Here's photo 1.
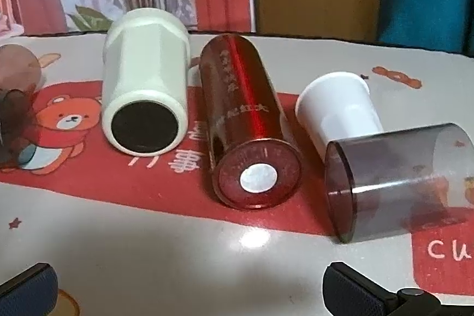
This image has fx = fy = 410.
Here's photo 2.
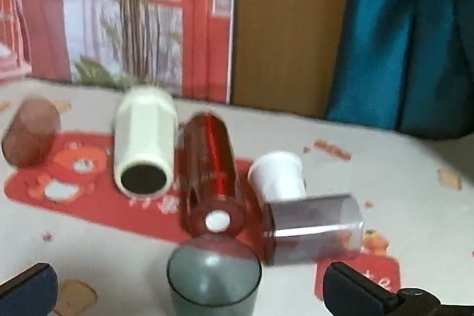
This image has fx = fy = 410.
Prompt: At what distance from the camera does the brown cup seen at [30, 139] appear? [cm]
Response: 51.3 cm

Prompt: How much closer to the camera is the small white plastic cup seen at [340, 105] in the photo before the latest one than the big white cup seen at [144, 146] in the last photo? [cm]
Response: 17.8 cm

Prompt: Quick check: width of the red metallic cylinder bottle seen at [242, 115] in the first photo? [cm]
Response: 5.8 cm

